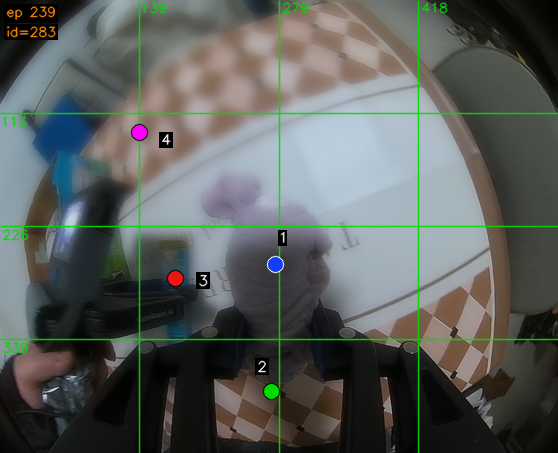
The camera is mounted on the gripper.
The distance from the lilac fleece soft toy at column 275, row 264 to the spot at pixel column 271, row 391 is 245 millimetres.
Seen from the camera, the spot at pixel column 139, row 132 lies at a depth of 255 millimetres.
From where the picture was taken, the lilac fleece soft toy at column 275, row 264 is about 79 millimetres away.
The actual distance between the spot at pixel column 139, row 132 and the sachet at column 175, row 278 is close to 236 millimetres.
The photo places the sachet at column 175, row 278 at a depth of 229 millimetres.
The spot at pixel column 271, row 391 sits 229 millimetres from the camera.
